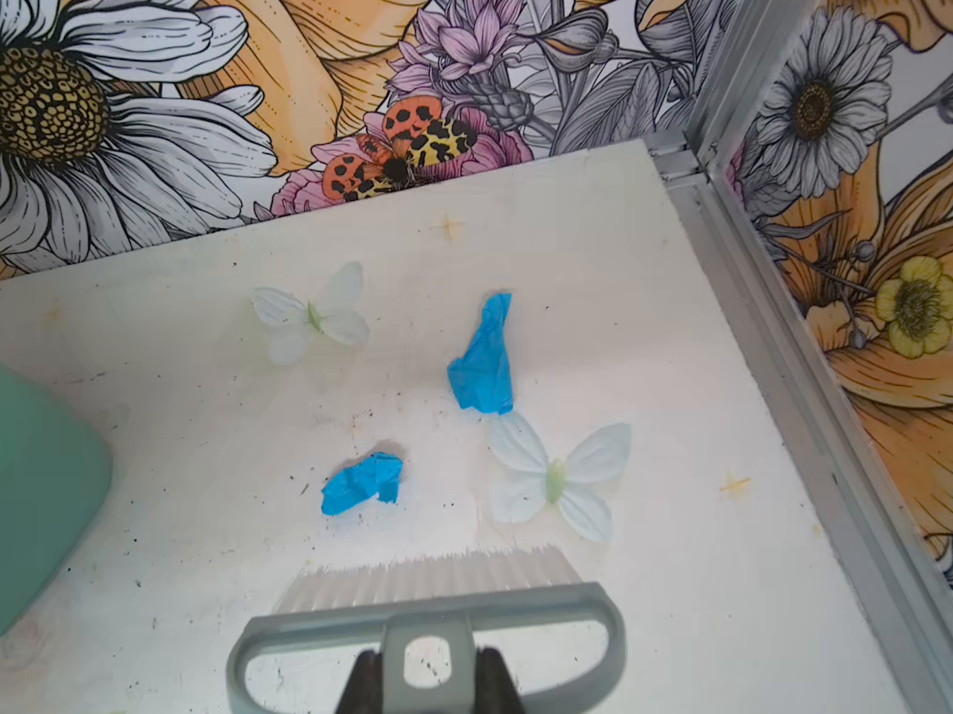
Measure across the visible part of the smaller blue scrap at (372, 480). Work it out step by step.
Physical span ≈ 5.8 cm
Edges: (322, 491), (400, 474)
Span in pixels = √((400 − 322)² + (491 − 474)²) = 80 px
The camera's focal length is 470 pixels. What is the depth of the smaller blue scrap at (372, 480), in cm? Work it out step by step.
Distance = focal length × physical span / span in pixels = 470 × 5.8 / 80 = 34.1 cm
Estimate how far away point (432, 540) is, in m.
0.340
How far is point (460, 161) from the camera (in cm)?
47.2
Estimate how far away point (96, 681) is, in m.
0.326
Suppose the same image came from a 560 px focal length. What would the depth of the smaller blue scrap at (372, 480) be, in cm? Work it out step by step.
Distance = focal length × physical span / span in pixels = 560 × 5.8 / 80 = 40.6 cm
